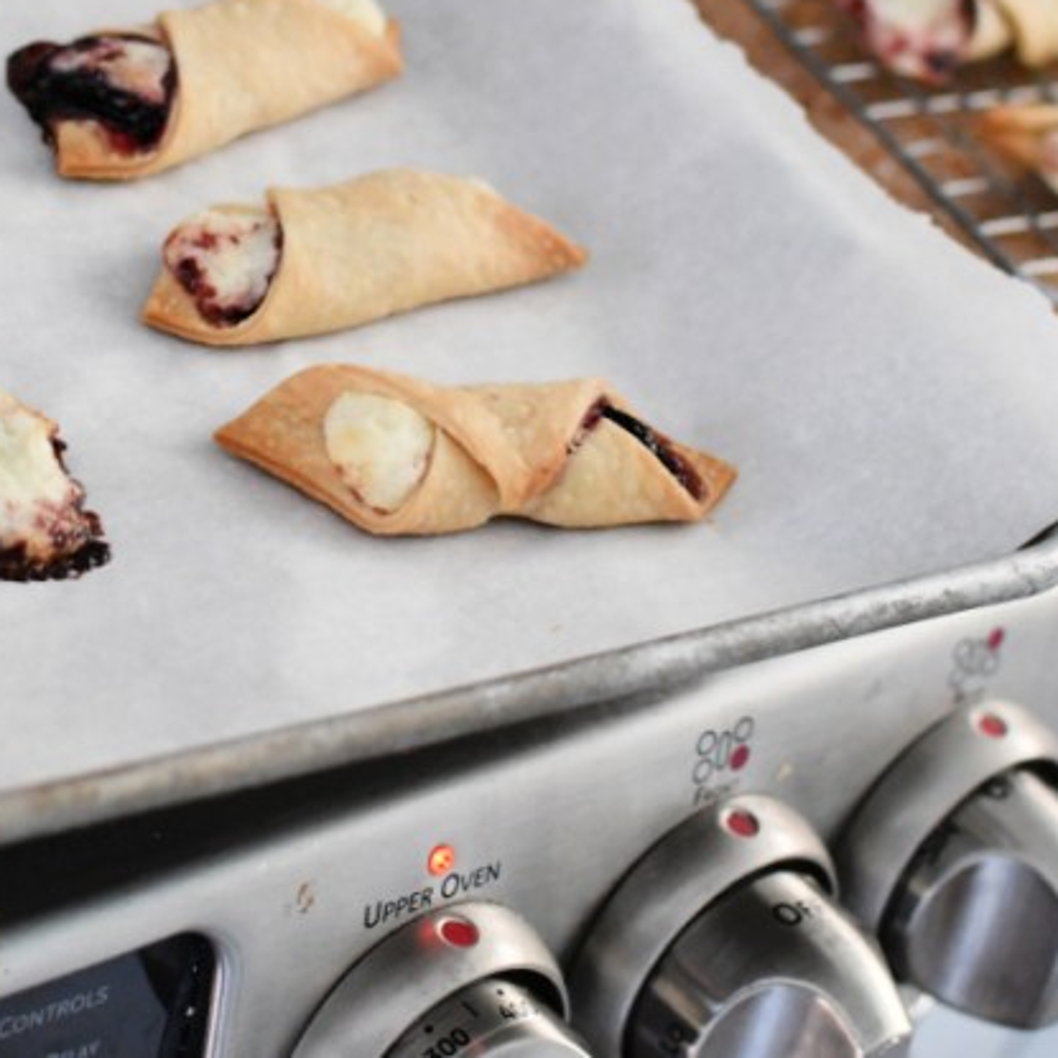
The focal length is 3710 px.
1. Given the oven knob seen at (982,870) and the spot at (608,36), return the one farther from the camera.
The farther one is the spot at (608,36).
2. The oven knob seen at (982,870) to the spot at (248,325), how far in cm? A rough figure will do.
Around 15 cm.
3. does the spot at (248,325) exceed 90 cm in distance from the camera
True or false?
false
4. How far from the camera would you say the spot at (546,766) is in cm? A rough figure will do.
It's roughly 57 cm from the lens.
